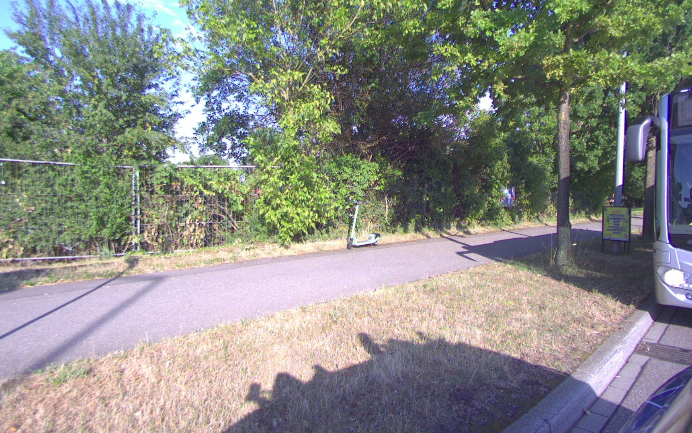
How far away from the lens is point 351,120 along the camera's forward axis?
11503mm

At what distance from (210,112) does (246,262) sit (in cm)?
624

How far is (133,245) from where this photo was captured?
8.43m

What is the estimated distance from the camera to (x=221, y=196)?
9.25 metres

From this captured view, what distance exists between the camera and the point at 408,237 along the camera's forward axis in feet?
38.7

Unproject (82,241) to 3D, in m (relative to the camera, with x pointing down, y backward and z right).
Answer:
(0.54, -8.78, -5.85)

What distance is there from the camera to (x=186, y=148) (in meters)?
8.96

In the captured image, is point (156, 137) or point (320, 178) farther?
point (320, 178)

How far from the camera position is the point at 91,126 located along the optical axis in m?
8.09

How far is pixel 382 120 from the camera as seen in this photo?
11.3 m

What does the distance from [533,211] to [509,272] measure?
13913mm

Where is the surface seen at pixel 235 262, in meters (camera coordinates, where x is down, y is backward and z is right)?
(0.81, -7.40, -2.05)

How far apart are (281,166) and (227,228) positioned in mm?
2465

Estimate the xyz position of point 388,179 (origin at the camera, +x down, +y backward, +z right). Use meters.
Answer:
(-1.03, -11.51, 1.23)

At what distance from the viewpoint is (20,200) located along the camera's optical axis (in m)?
7.29

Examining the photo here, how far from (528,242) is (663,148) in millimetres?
7636

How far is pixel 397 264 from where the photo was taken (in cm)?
776

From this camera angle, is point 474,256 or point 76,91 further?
point 474,256

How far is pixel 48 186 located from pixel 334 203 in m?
5.72

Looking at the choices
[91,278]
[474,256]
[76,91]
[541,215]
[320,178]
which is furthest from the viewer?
[541,215]

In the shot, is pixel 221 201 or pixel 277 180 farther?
pixel 221 201

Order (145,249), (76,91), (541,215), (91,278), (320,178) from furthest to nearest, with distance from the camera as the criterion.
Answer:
1. (541,215)
2. (320,178)
3. (145,249)
4. (76,91)
5. (91,278)

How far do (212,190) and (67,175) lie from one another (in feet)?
9.33
